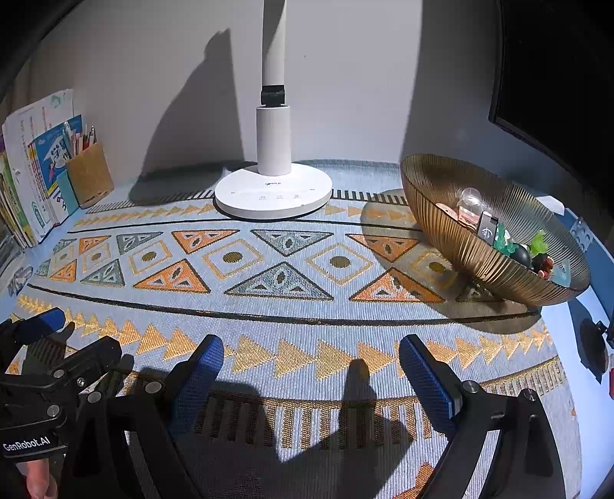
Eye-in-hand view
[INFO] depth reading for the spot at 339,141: 34.1 centimeters
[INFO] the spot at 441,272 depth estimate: 20.6 centimeters
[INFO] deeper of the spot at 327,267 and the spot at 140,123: the spot at 140,123
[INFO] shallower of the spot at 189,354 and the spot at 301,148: the spot at 189,354
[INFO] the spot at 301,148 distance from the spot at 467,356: 36.5 centimeters
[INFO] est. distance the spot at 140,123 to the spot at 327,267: 44.2 centimeters
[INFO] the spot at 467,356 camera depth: 14.1 centimeters
